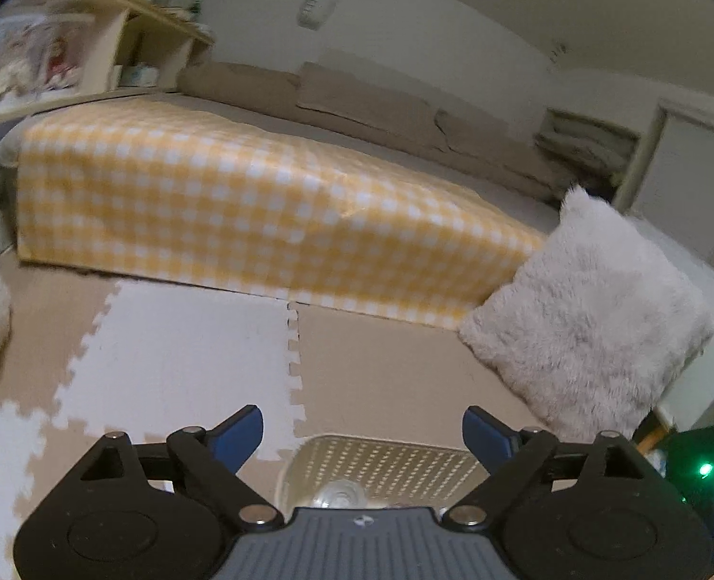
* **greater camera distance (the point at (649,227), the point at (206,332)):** the point at (649,227)
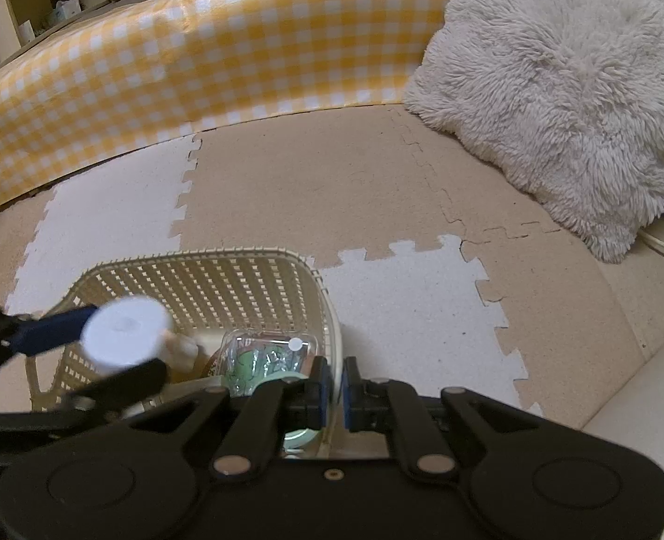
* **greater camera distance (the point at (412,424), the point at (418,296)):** the point at (418,296)
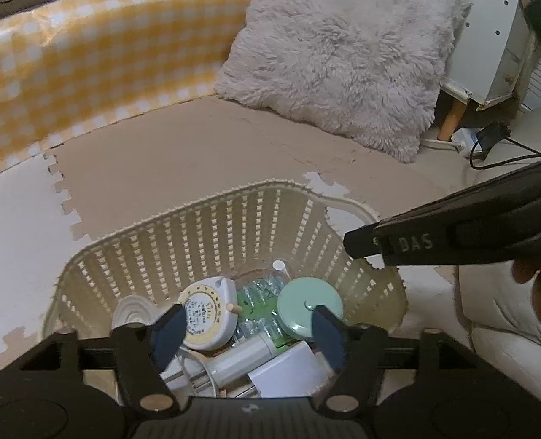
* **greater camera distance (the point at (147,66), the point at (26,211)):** the point at (147,66)
